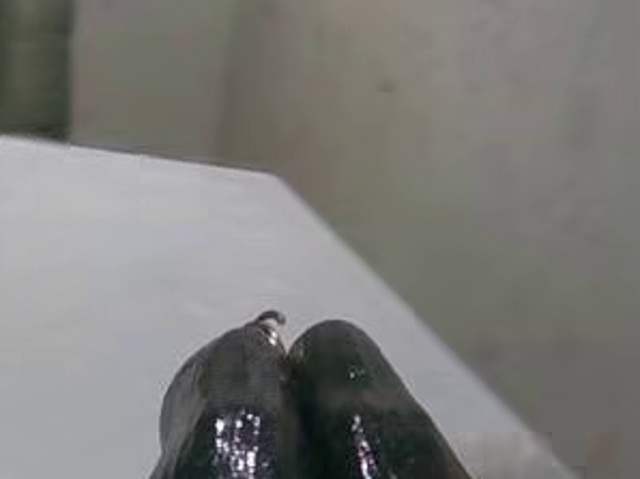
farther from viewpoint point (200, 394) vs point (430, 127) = point (430, 127)
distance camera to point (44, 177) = 84.7 cm
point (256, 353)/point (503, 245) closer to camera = point (256, 353)
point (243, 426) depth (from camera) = 7.1 cm
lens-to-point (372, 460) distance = 7.0 cm
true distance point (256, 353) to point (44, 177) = 80.6 cm
